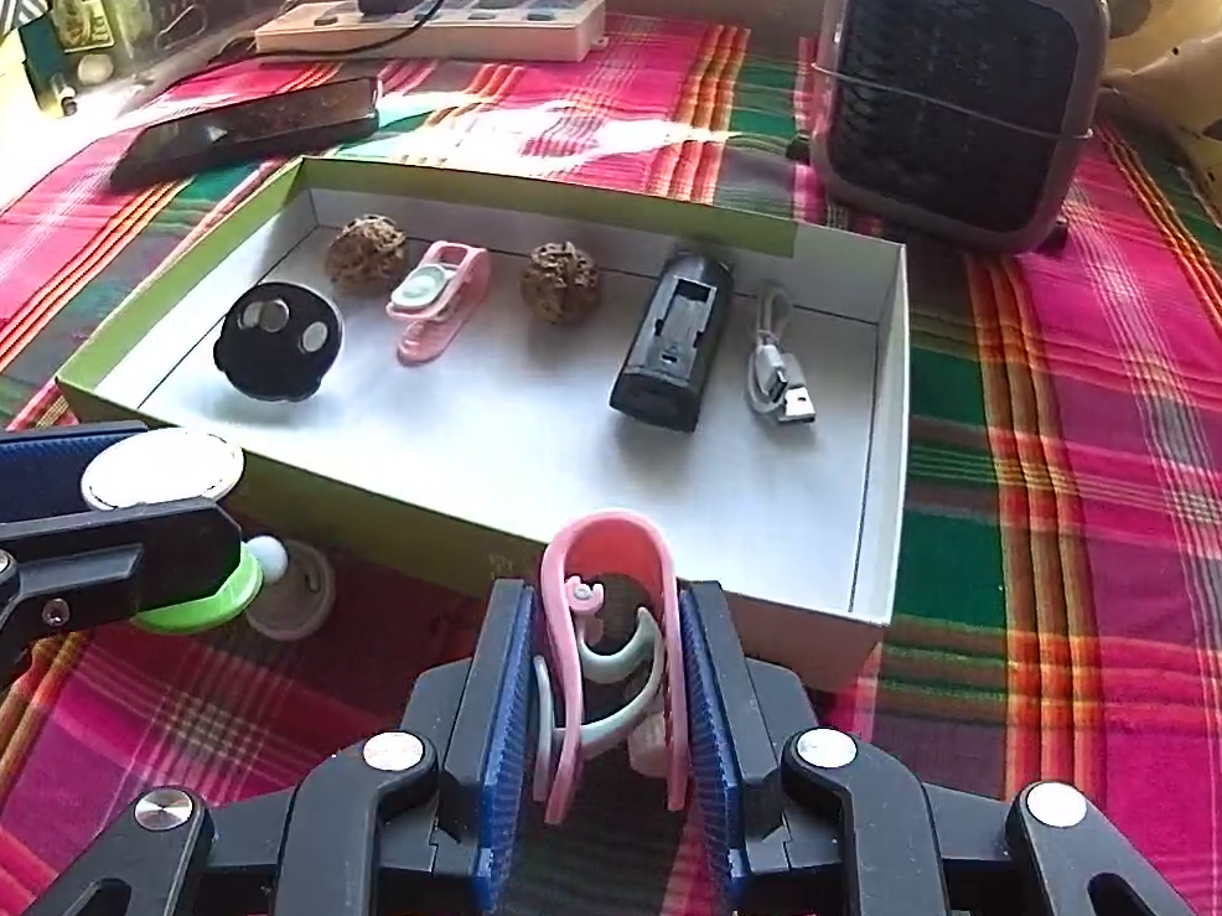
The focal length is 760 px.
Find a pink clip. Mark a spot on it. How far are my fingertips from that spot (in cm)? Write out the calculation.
Where the fingertips would meet: at (604, 622), depth ≈ 12.9 cm
Pink clip: at (449, 283), depth ≈ 24.7 cm
Forward = object depth − fingertip depth = 24.7 − 12.9 = 11.8 cm
Right of the fingertips ≈ -5.0 cm
Down from the fingertips ≈ -7.9 cm
Total distance = √(forward² + right² + down²) = √(11.8² + (-5.0)² + (-7.9)²) = 15.1 cm
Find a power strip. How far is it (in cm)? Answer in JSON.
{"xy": [538, 25], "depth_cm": 43.7}
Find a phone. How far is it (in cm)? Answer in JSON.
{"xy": [221, 120], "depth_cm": 38.6}
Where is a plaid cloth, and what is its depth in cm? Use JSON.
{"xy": [1158, 590], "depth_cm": 18.0}
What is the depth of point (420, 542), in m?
0.172
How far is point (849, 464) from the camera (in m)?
0.215
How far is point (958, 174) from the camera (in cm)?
27.2
